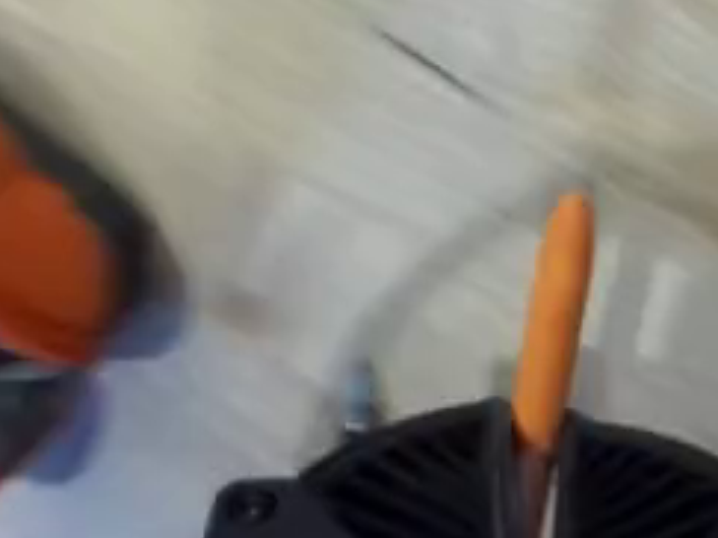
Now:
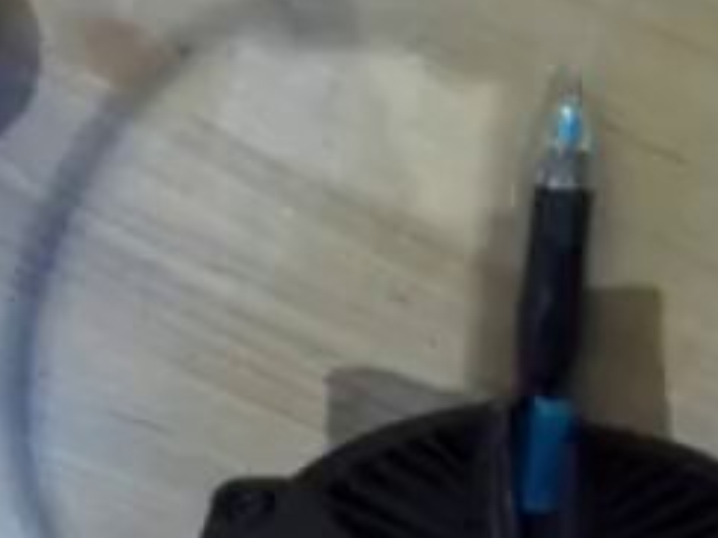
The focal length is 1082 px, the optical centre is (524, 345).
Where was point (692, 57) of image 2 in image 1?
[601, 369]
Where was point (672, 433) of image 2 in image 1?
out of view
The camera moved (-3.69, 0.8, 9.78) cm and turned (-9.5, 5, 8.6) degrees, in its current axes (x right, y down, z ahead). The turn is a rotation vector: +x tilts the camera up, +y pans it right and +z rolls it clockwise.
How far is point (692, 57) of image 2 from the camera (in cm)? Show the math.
Same point in image 1: (601, 369)
Lens distortion: small
Corrected for the turn = (601, 369) rotated by (9.5, -5, -8.6) degrees = (496, 184)
Shift in x = 496 − 692 = -196 px
Pixels from centre = 496 − 524 = -28 px
Depth = (focal length × move right − pixels from centre × move ahead) ÷ shift = (1082 × (-3.69) − (-28) × 9.78) ÷ (-196) = (-3992.58 − (-273.84)) ÷ (-196) = -3718.74 ÷ (-196) = 19.0 cm
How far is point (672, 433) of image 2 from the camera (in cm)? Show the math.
Same point in image 1: out of view, so can't triangulate
Depth by eye ≈ 21.1 cm
